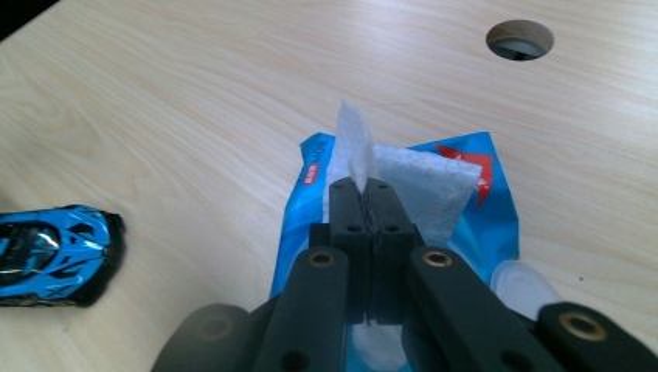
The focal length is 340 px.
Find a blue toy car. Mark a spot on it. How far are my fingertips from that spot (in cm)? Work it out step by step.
Where the fingertips would meet: pixel (355, 205), depth ≈ 11.2 cm
Blue toy car: pixel (61, 242), depth ≈ 22.5 cm
Ahead = object depth - fingertip depth = 22.5 - 11.2 = 11.3 cm
Right of the fingertips ≈ -18.9 cm
Down from the fingertips ≈ 3.2 cm
Distance = sqrt(ahead^2 + right^2 + down^2) = sqrt(11.3^2 + (-18.9)^2 + 3.2^2) = 22.3 cm
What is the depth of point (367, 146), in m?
0.122
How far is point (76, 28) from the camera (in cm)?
41.5
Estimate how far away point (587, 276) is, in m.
0.177
